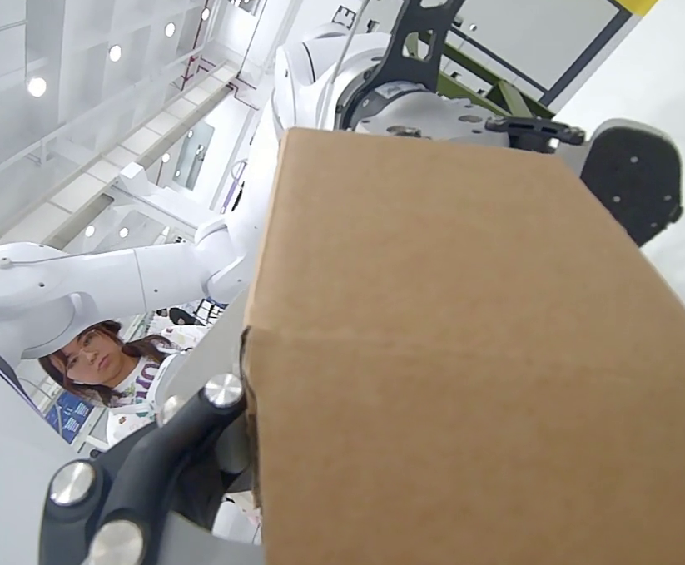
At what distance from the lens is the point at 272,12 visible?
519.9cm

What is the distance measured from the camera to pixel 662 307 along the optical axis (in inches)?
3.07

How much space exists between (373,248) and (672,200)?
15.8cm

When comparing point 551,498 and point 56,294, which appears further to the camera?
point 56,294

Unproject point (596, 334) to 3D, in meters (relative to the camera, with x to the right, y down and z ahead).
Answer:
(0.044, 0.009, 0.073)

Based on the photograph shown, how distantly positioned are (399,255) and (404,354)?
0.080ft

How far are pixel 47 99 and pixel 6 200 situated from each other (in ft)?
4.245

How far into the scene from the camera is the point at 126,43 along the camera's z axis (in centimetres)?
479.5

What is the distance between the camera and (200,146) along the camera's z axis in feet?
19.174

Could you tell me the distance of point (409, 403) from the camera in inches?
2.43

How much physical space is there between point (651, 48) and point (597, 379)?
457 mm

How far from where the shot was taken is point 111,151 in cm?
531.2

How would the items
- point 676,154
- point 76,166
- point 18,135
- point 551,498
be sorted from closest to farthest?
point 551,498 < point 676,154 < point 18,135 < point 76,166

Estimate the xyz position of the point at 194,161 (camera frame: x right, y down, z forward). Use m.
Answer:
(-2.246, -1.900, 5.863)

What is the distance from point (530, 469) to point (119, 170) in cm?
610.9

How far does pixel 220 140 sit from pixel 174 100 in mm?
1090

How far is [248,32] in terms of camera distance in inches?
220.15

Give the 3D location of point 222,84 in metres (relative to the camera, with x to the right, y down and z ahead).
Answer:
(-1.815, -3.080, 5.856)

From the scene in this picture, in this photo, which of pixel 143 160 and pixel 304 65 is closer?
pixel 304 65

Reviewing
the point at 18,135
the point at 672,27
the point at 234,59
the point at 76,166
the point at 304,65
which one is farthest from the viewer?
the point at 234,59

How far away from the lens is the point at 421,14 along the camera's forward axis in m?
0.213

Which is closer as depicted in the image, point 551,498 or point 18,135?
point 551,498

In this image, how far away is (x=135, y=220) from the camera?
5.331 m
